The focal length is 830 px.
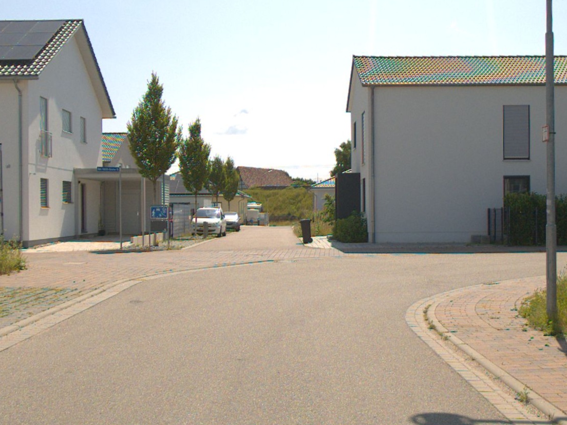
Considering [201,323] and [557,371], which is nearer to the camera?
[557,371]

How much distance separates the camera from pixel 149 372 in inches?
311

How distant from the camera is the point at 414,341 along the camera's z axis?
403 inches

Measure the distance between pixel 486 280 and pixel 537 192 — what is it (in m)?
15.0

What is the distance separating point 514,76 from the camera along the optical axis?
3360 centimetres

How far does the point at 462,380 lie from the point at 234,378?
7.04ft

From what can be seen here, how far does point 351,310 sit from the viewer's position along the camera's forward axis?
1324 centimetres

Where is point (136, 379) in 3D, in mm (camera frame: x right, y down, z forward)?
(-1346, 1459, 7647)

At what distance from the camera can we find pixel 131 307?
13205 millimetres

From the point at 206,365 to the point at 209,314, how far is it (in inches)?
160

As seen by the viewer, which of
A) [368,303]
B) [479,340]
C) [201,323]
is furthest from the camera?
[368,303]

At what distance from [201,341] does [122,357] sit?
1267 millimetres

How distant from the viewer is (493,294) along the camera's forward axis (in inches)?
615

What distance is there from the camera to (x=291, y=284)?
1769 centimetres

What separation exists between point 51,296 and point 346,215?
23.1 m

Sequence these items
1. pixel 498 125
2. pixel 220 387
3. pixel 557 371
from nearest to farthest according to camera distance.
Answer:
pixel 220 387
pixel 557 371
pixel 498 125

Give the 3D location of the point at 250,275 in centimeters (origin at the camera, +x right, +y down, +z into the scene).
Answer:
(-75, 141, 1936)

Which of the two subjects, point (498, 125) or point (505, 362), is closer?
point (505, 362)

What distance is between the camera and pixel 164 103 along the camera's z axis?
1290 inches

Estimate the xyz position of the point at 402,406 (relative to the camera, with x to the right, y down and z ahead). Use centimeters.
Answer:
(97, 151, 672)

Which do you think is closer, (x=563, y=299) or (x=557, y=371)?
(x=557, y=371)

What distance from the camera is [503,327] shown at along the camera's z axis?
1104 centimetres

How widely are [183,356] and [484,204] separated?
25.7m
